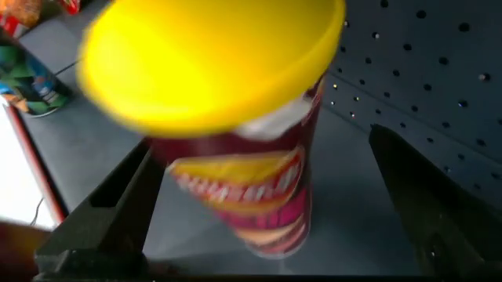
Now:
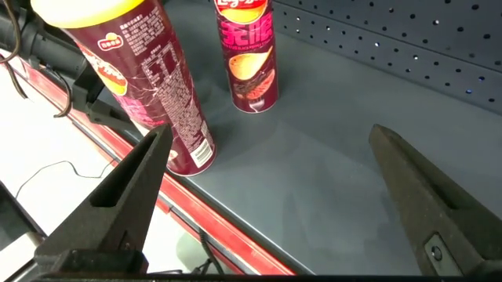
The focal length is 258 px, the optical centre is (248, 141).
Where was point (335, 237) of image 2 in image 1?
out of view
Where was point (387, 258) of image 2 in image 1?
out of view
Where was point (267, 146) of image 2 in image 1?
out of view
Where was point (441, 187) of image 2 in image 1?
on the gripper
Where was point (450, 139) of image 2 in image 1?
out of view
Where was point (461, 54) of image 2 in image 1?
out of view
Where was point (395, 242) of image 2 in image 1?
out of view
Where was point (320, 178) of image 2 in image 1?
out of view
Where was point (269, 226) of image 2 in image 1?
out of view
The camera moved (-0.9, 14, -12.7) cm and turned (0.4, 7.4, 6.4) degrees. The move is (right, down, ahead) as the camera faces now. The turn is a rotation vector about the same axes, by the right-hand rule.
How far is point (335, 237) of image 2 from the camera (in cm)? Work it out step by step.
In image 1: out of view, so can't triangulate
Depth by eye ≈ 25.0 cm
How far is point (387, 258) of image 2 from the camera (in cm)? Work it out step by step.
In image 1: out of view, so can't triangulate
Depth by eye ≈ 23.6 cm
